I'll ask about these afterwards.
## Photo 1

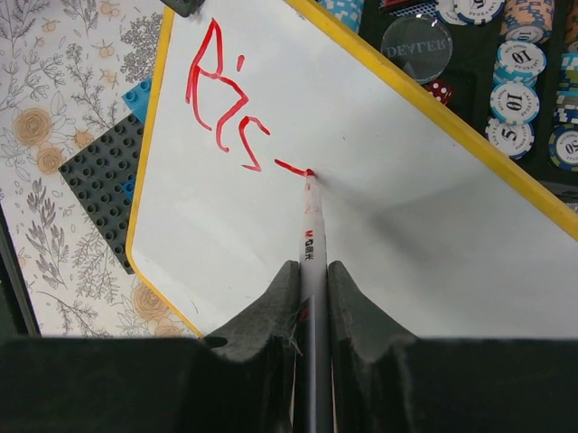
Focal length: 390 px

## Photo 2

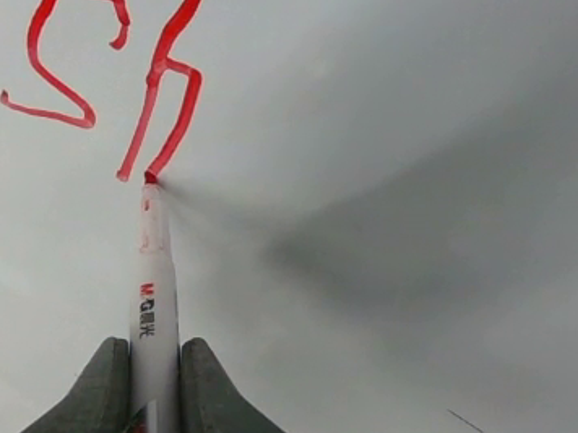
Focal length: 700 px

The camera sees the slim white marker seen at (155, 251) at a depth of 15.4 cm.
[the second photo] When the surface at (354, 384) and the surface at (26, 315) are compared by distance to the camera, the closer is the surface at (354, 384).
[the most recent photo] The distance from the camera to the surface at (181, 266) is 19.4 cm.
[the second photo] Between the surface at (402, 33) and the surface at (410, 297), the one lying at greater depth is the surface at (410, 297).
